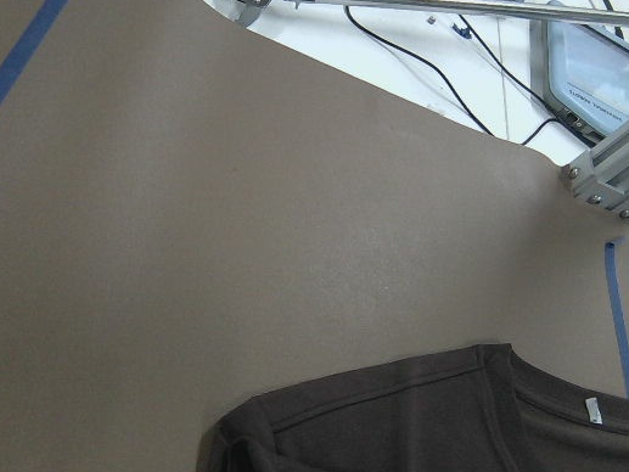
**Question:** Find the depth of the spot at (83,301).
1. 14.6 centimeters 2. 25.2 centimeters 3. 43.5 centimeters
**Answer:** 2

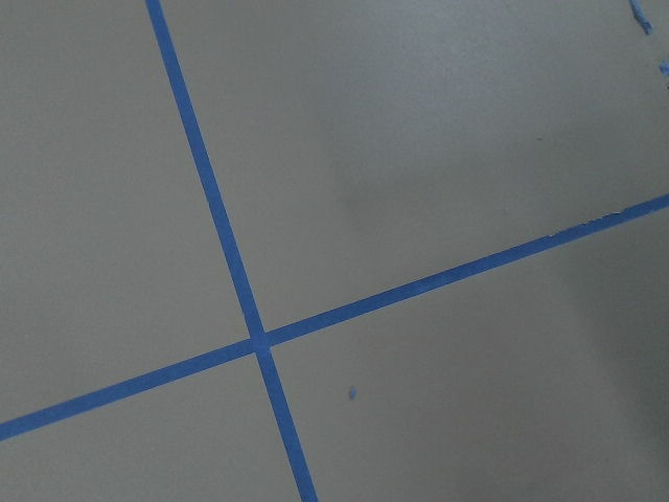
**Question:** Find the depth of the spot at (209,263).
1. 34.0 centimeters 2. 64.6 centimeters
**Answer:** 1

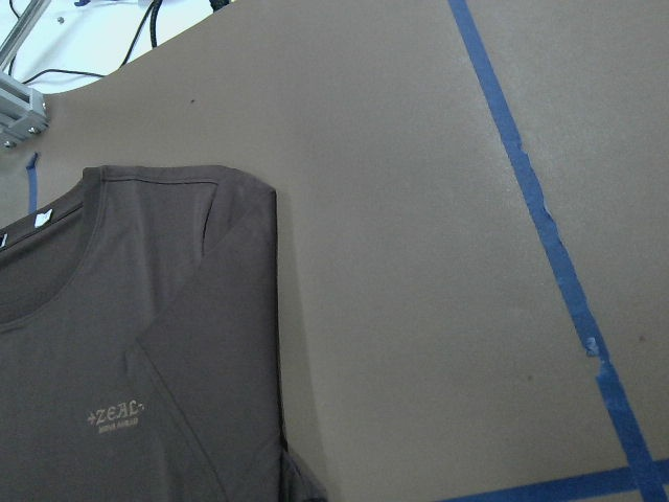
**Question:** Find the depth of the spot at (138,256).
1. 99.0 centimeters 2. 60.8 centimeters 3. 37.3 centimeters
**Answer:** 3

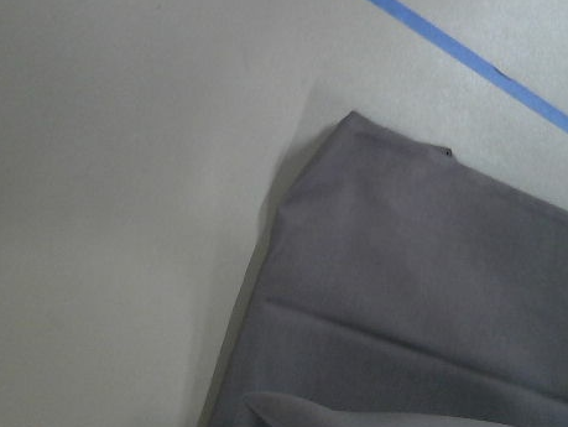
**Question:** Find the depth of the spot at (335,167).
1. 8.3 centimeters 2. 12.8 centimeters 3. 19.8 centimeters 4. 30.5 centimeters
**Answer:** 4

